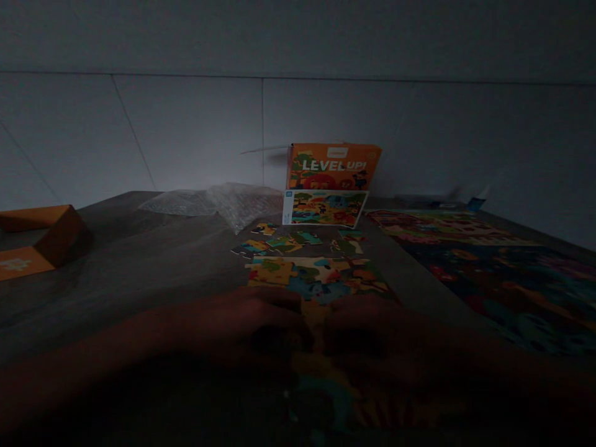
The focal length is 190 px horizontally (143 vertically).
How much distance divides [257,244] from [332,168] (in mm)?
284

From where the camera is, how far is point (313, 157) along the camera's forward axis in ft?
1.427

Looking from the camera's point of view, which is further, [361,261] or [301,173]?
[301,173]

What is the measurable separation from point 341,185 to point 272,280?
0.339m

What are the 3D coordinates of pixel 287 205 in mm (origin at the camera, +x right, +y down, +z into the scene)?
(-24, -54, 433)

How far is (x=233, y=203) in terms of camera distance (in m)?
0.442

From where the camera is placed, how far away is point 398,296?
0.278 m

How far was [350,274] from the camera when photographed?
30.7 cm

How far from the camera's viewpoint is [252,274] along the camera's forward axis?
0.963 ft

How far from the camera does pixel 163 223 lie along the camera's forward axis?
0.453 m

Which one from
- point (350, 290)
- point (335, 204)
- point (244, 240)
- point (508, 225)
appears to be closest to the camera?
point (350, 290)

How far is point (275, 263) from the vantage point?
319mm

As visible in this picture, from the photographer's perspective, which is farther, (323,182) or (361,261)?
(323,182)

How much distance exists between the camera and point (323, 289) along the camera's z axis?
27.6cm

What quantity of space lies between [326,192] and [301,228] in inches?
4.85

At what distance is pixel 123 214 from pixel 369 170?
65.9cm

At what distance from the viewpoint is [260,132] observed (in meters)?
0.577

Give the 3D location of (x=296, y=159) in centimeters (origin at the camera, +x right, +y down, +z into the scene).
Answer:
(-0.3, -19.0, 43.6)

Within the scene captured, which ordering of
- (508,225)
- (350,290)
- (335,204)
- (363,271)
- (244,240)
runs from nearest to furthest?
(350,290)
(363,271)
(244,240)
(335,204)
(508,225)

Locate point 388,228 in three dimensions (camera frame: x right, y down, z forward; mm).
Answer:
(219, 17, 491)

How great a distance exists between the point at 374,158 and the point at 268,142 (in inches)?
13.28

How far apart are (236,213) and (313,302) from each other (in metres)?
0.289
